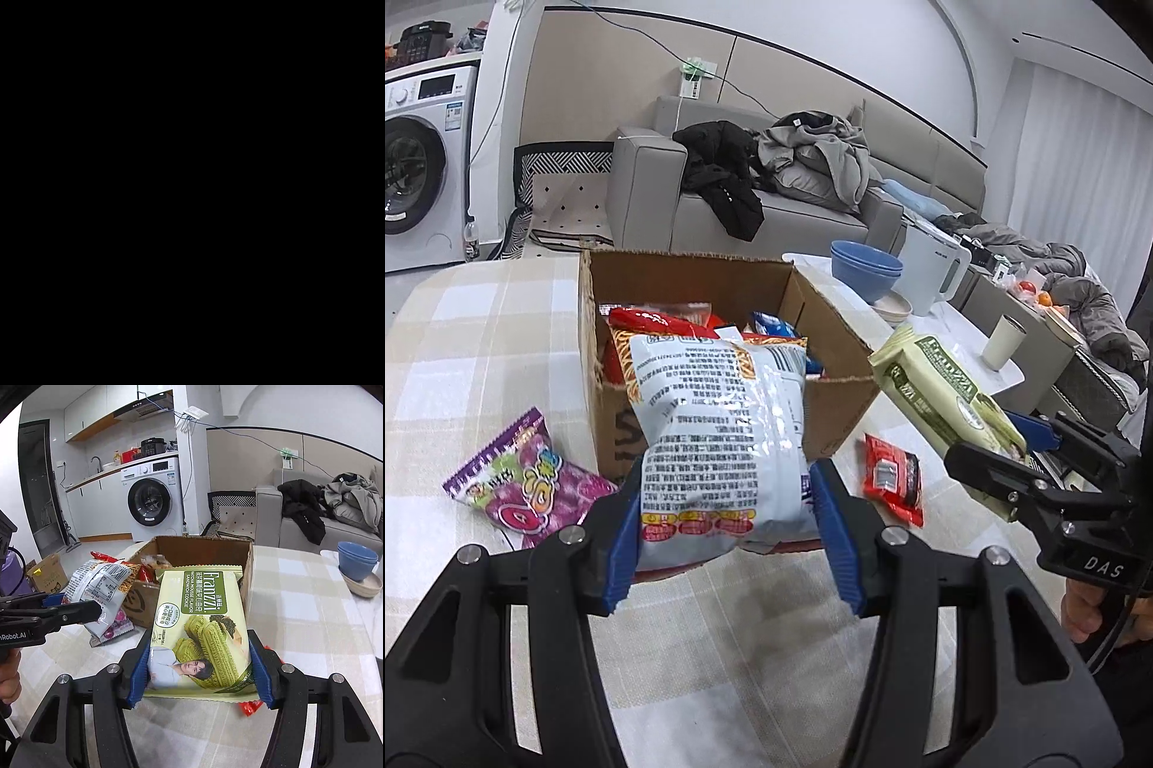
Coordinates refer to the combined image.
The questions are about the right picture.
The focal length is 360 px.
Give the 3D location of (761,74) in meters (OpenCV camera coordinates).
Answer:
(0.005, -2.069, 1.792)

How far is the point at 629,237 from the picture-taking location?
1.49 metres

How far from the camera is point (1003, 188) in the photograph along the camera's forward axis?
10.019ft

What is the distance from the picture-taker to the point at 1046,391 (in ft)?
4.33

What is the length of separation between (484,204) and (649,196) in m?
0.91

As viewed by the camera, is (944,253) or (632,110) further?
(632,110)

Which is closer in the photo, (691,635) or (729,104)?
(691,635)

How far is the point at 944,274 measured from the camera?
110.5 cm

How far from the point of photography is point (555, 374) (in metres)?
0.38

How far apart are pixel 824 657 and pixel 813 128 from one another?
7.960 ft

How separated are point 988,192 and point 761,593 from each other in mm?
4630

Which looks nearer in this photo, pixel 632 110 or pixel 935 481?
pixel 935 481

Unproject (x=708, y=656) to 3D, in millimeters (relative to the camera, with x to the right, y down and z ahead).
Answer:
(-34, 176, 183)

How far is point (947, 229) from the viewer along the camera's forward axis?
2.24m

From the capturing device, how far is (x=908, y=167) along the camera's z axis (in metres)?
2.69

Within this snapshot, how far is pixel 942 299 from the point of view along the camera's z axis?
124.1cm

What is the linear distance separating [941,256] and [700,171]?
3.660 feet
